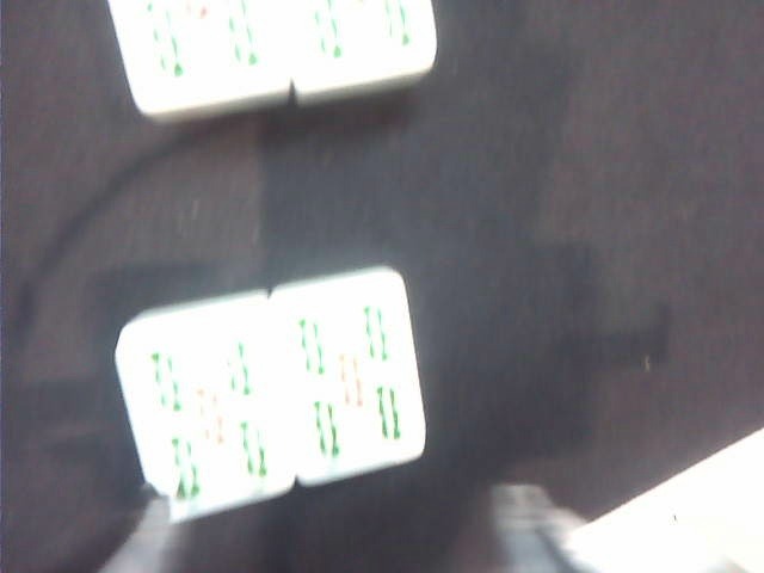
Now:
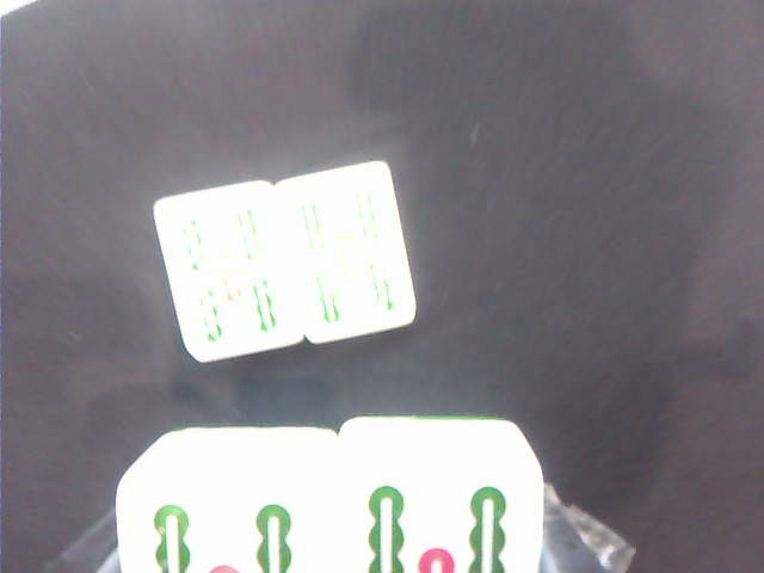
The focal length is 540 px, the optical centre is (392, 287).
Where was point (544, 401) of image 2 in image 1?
[553, 206]
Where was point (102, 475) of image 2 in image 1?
[10, 307]
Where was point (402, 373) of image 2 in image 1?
[397, 172]
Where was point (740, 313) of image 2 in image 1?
[747, 108]
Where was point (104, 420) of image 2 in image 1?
[9, 233]
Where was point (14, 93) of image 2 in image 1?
out of view
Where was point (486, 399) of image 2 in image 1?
[491, 204]
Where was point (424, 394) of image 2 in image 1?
[422, 198]
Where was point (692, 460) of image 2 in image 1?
[695, 268]
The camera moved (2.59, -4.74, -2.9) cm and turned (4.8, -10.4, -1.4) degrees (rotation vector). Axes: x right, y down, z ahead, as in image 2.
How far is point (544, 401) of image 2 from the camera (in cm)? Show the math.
Match in image 1: (553, 206)
Lens distortion: small
Corrected for the turn = (553, 206) rotated by (-4.8, 10.4, 1.4) degrees = (667, 253)
Disparity in y = 253 - 401 = -148 px
Pixels from centre = 253 - 287 = -34 px
Depth = (focal length * move down - pixels from centre * move ahead) / disparity = (540 * (-4.74) - (-34) * (-2.9)) / (-148) = (-2559.6 - 98.6) / (-148) = -2658.2 / (-148) = 18.0 cm
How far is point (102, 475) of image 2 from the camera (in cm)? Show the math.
Match in image 1: (10, 307)
Lens distortion: small
Corrected for the turn = (10, 307) rotated by (-4.8, 10.4, 1.4) degrees = (139, 341)
Disparity in y = 341 - 475 = -134 px
Pixels from centre = 341 - 287 = 54 px
Depth = (focal length * move down - pixels from centre * move ahead) / disparity = (540 * (-4.74) - 54 * (-2.9)) / (-134) = (-2559.6 - (-156.6)) / (-134) = -2403 / (-134) = 17.9 cm
